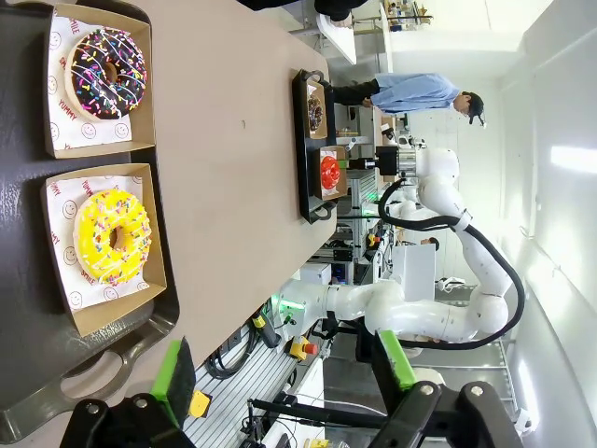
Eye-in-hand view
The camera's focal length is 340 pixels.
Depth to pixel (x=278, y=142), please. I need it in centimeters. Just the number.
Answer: 70.8
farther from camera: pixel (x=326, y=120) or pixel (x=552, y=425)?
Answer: pixel (x=552, y=425)
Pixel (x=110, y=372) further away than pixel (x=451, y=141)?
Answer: No
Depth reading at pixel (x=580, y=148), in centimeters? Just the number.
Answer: 208.0
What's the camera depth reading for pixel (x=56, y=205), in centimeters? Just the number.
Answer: 25.2
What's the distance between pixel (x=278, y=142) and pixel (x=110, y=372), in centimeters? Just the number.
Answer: 55.5
